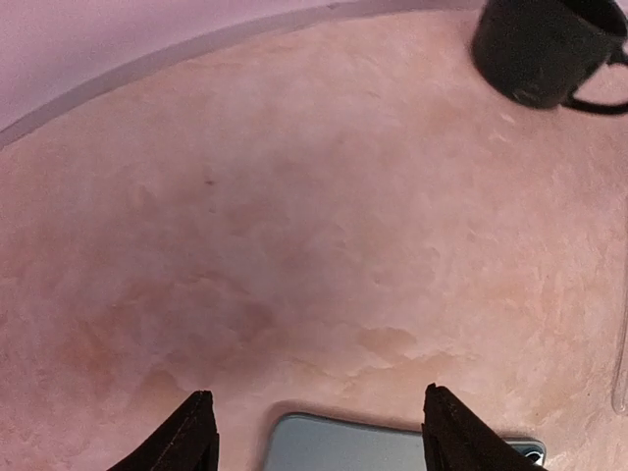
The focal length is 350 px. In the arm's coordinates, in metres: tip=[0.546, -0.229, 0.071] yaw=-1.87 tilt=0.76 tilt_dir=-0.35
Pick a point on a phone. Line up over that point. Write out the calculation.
Phone: at (308, 442)
Going straight down, the gripper lands at: (313, 385)
Gap right in the picture ≈ -0.003 m
Gap up in the picture ≈ -0.027 m
Picture right, in the arm's axes = (cos(yaw), sin(yaw)) = (cos(-1.87), sin(-1.87)) = (-0.295, -0.956)
Picture up, in the arm's axes = (-sin(yaw), cos(yaw)) = (0.956, -0.295)
Move = gap right × picture right + gap up × picture up = -0.003 × (-0.295, -0.956) + (-0.027) × (0.956, -0.295) = (-0.025, 0.011) m
New position = tip + move = (0.546, -0.229) + (-0.025, 0.011) = (0.521, -0.218) m
Length of the move = √((-0.025)² + 0.011²) = 0.027 m
Lined up before the move (within 0.02 m)? 0.027 ≥ 0.02, so no
